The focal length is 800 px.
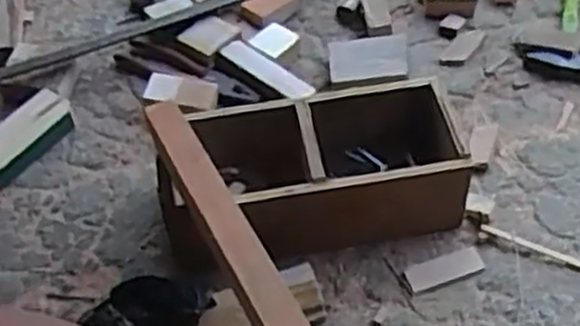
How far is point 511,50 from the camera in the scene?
983 mm

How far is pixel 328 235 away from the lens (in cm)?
79.3

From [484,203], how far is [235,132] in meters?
0.270

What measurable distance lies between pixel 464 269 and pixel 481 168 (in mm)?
136

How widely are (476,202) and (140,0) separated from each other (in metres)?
0.514

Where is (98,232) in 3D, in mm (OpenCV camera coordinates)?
(-201, 73, 845)

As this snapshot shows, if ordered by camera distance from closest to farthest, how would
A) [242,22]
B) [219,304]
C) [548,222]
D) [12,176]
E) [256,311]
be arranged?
[256,311] < [219,304] < [548,222] < [12,176] < [242,22]

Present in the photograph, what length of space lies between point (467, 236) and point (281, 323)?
305mm

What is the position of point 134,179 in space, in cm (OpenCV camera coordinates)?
(-17.2, 1.8, 88.7)

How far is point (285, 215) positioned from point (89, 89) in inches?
14.34

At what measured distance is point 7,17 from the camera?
100.6 centimetres

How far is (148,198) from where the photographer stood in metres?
0.868

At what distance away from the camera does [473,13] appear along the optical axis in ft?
3.330

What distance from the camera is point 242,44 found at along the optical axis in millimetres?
982

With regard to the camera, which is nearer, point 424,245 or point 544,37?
point 424,245

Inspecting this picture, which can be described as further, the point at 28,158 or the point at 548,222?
the point at 28,158

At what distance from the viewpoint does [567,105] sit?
0.934 meters

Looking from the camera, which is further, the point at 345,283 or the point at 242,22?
the point at 242,22

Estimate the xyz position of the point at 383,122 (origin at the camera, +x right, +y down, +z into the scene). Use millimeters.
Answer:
(99, -42, 837)

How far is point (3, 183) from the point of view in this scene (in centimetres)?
88.8

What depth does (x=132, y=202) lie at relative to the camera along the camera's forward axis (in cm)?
86.8

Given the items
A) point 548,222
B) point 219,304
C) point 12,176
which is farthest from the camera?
point 12,176

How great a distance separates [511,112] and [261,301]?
47.9 cm
